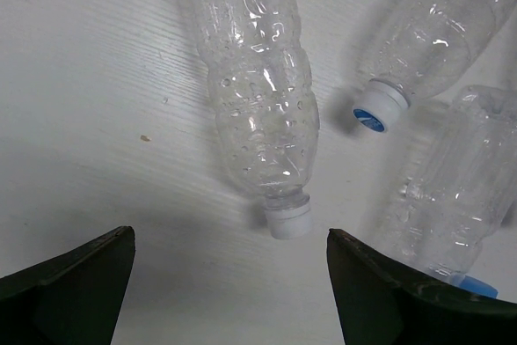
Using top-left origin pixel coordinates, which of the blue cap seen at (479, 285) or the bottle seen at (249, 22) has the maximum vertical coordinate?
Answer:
The blue cap
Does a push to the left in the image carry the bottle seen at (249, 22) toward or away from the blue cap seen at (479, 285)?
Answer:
Away from
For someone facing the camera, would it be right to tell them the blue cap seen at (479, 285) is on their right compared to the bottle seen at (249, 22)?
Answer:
No
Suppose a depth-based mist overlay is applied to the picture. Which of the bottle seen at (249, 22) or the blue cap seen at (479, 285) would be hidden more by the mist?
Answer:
The blue cap
